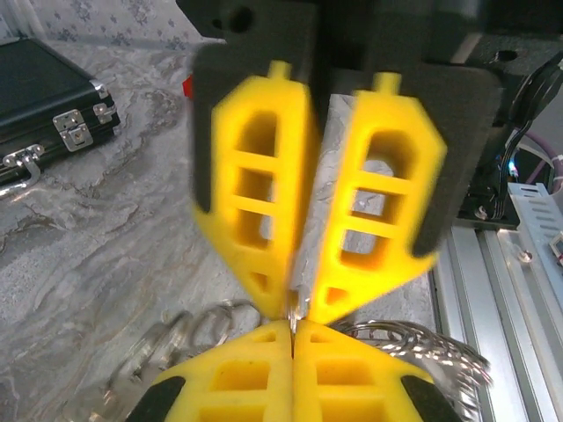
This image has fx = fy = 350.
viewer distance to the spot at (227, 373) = 72 mm
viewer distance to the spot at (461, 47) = 64 mm
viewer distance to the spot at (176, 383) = 62 mm
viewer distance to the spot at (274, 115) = 76 mm
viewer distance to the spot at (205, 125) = 79 mm
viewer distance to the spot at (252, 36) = 73 mm
